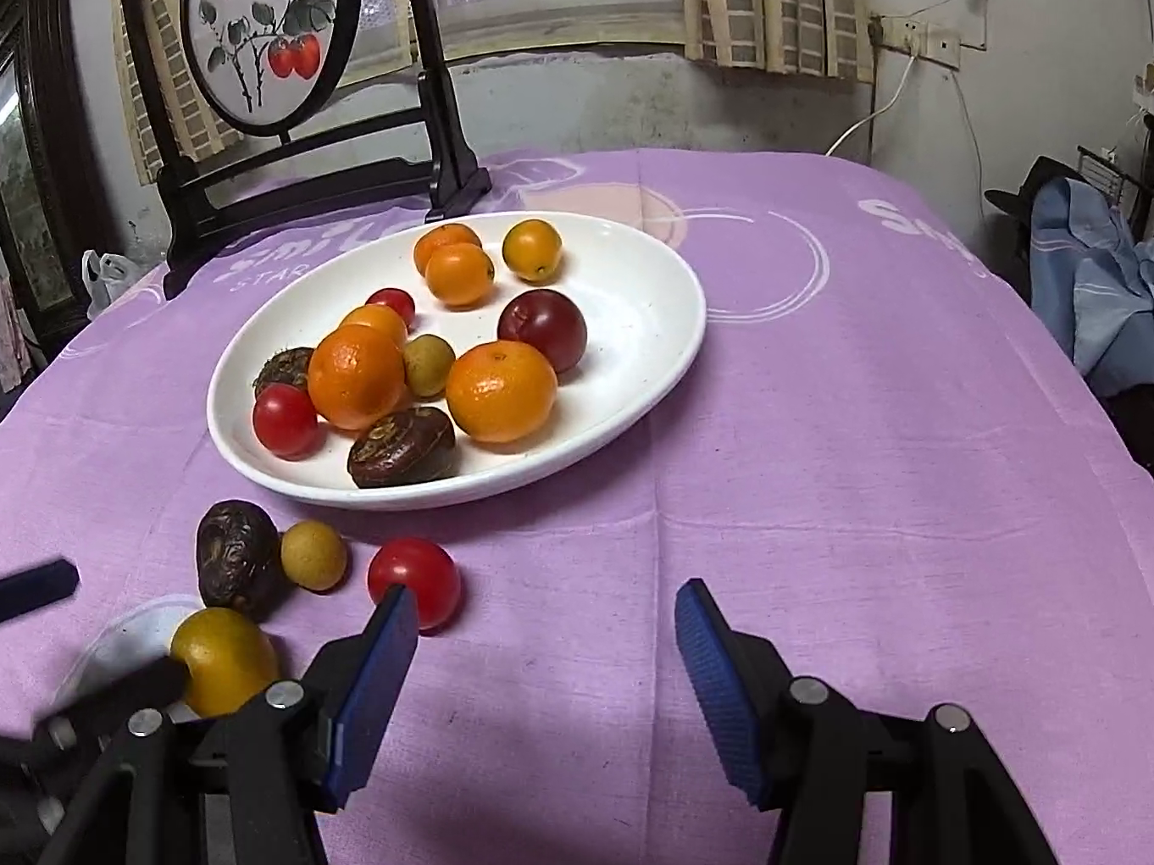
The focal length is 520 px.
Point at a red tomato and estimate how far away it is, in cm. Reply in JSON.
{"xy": [408, 561], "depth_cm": 15.2}
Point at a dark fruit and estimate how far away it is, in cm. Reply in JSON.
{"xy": [545, 319], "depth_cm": 21.3}
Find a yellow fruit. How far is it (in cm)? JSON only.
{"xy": [313, 557], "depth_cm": 16.8}
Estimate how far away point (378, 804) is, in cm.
12.1
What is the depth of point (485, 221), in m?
0.33
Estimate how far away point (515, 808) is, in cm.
11.9
